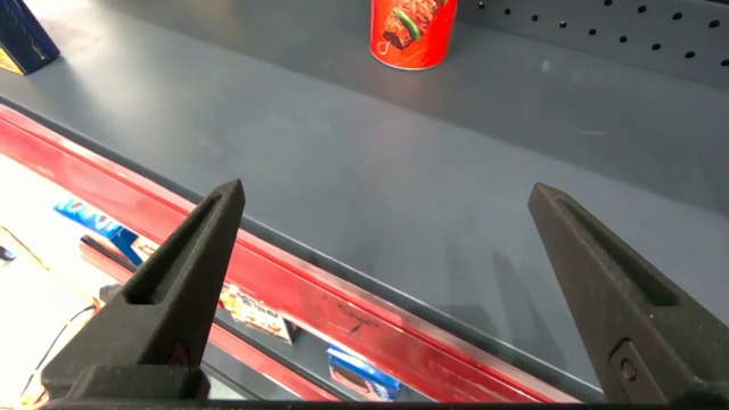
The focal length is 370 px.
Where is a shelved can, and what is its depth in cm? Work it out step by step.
Position in the image: (411, 22)
Endpoints: (370, 34), (450, 34)
Size in pixels = 450 - 370 = 80 px
True size: about 6.6 cm
Distance from the camera = focal length * true size / size in pixels = 370 * 6.6 / 80 = 30.5 cm
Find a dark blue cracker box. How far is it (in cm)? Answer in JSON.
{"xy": [29, 50], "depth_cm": 29.3}
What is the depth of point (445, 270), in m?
0.207
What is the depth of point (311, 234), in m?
0.222
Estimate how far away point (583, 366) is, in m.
0.179
